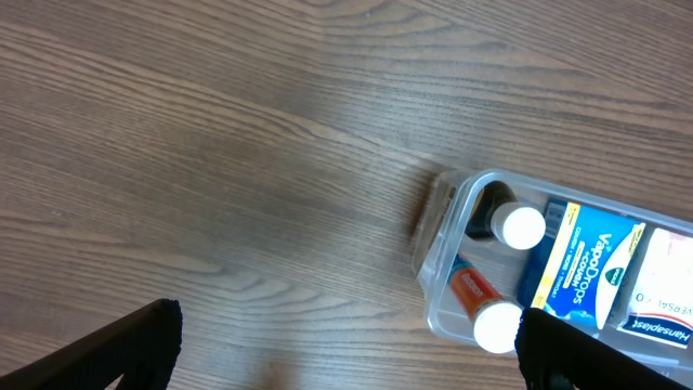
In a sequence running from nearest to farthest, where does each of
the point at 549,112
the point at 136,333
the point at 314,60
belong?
the point at 136,333 < the point at 314,60 < the point at 549,112

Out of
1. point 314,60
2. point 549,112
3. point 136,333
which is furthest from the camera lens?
point 549,112

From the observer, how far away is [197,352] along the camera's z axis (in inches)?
14.15

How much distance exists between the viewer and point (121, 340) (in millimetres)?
71

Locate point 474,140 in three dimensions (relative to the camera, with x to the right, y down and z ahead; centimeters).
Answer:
(12.2, -5.4, 33.9)

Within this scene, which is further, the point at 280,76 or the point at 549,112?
the point at 549,112

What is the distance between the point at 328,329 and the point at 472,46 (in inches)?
12.25

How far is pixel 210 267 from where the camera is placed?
0.344 meters

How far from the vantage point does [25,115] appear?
1.011 feet

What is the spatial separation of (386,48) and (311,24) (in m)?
0.070

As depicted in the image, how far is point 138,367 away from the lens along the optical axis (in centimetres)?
7.9

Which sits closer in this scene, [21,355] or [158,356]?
[158,356]

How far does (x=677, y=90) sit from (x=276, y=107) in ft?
1.284

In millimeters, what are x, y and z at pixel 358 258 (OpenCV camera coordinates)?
(11, 62, 353)

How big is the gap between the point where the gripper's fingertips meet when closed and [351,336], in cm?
29.5

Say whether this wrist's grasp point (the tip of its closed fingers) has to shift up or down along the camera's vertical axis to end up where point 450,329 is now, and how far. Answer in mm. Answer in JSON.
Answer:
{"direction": "down", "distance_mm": 68}

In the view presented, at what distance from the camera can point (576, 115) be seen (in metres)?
0.342

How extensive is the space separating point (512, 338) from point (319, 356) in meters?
0.215

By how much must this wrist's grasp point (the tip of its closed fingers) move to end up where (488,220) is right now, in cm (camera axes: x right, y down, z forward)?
(10.6, -1.6, 16.6)

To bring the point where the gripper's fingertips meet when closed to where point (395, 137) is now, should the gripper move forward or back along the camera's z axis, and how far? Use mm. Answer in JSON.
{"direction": "forward", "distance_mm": 238}

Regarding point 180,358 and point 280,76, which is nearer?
point 280,76

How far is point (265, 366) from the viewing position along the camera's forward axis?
36.7cm

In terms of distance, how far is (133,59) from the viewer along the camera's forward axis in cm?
30.5

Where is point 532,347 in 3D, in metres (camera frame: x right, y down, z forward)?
(0.046, 0.038, 0.088)

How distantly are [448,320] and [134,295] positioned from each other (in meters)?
0.297

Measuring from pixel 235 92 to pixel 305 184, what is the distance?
0.105m

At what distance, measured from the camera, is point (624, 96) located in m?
0.341
